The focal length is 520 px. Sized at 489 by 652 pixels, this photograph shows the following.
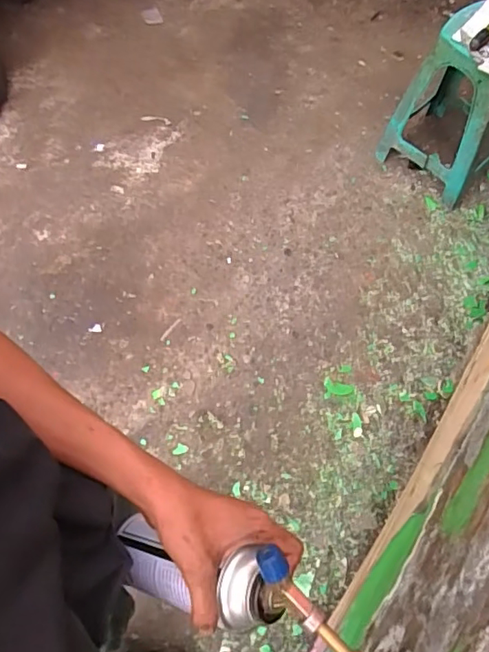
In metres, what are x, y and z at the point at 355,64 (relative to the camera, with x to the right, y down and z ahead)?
(0.427, -1.007, 1.917)

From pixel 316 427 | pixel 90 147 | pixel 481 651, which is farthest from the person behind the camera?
pixel 90 147

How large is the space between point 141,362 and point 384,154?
100.2 centimetres

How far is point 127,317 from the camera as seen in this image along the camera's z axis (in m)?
1.491

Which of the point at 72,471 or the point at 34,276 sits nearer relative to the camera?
the point at 72,471

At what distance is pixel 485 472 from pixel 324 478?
2.560 feet

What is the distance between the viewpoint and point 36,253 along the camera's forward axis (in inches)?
61.49

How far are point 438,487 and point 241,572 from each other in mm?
374

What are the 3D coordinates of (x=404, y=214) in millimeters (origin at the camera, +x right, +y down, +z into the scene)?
(504, -352, 1585)

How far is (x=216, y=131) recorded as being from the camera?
5.801 feet

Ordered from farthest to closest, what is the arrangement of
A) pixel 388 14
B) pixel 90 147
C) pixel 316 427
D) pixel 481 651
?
1. pixel 388 14
2. pixel 90 147
3. pixel 316 427
4. pixel 481 651

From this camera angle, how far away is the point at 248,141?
1.735m

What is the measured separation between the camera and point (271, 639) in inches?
46.04

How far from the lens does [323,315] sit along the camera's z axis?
4.805 ft

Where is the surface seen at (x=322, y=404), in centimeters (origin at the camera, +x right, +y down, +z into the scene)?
(20.8, 20.4, 136.5)

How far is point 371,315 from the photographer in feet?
4.759

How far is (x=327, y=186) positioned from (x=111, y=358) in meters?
0.843

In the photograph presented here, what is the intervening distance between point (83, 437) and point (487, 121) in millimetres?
1353

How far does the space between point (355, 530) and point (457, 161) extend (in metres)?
1.070

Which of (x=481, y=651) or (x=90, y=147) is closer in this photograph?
(x=481, y=651)

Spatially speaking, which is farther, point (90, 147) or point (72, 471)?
point (90, 147)

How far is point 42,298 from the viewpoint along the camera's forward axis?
59.66 inches

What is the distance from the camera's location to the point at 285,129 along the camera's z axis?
1759 mm
